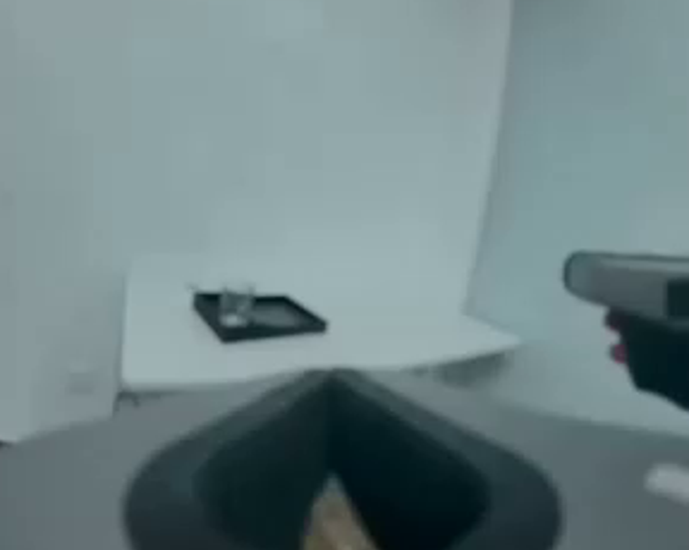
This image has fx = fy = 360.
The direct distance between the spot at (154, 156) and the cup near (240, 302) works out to 54.7 cm.
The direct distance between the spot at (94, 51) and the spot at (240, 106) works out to 48.7 cm.
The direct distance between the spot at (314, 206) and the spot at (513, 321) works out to 85.2 cm.
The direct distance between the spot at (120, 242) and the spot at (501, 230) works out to 134.7 cm.
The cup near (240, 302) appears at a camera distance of 83.7 cm.
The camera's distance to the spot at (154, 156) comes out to 96.6 cm.
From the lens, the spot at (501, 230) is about 135.2 cm away.
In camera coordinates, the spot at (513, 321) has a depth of 130.6 cm.
